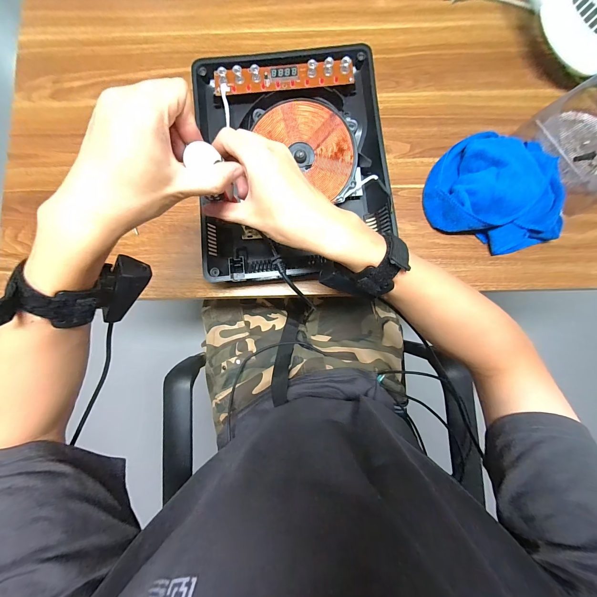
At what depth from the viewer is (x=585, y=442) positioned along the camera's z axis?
0.732 ft

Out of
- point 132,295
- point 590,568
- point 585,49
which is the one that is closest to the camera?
point 590,568

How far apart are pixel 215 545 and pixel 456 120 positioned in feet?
2.12

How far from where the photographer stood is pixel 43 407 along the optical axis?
0.24 m

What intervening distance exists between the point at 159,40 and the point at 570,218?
767mm

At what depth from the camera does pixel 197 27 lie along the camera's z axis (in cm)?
47.9

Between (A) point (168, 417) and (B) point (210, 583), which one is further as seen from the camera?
(A) point (168, 417)

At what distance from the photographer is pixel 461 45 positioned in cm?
47.8

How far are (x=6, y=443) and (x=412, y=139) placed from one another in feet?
2.07

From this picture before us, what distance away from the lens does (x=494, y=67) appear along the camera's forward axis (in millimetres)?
474

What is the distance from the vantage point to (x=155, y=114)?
0.610 feet

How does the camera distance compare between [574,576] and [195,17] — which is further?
[195,17]

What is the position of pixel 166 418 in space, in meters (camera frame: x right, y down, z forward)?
(-0.239, 0.217, 0.488)

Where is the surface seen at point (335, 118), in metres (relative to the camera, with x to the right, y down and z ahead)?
(0.053, -0.256, 0.383)

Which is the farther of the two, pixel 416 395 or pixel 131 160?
pixel 416 395

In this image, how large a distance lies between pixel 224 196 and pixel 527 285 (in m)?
0.47

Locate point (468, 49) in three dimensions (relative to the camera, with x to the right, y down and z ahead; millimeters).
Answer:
(300, -441, 478)

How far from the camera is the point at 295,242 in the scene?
0.830 ft

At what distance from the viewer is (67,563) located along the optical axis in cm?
21.0

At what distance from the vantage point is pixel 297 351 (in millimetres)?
565

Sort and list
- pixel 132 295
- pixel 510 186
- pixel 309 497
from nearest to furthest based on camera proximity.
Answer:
1. pixel 309 497
2. pixel 132 295
3. pixel 510 186

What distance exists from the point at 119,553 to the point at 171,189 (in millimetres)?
319

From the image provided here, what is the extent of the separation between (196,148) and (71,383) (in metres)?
0.25
